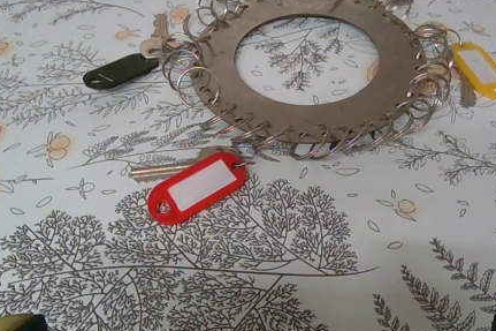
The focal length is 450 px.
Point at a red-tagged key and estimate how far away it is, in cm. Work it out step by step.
Pixel: (218, 175)
Edges: (151, 215), (241, 161)
Apparent span = sqrt((241 - 151)^2 + (215 - 161)^2) = 105 px
Actual span ≈ 4.9 cm
Distance from the camera = focal length * actual span / apparent span = 450 * 4.9 / 105 = 21.0 cm
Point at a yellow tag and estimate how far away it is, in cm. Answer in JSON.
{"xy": [475, 64], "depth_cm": 26.3}
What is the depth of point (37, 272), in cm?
18.4
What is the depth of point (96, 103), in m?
0.252
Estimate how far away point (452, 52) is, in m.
0.274
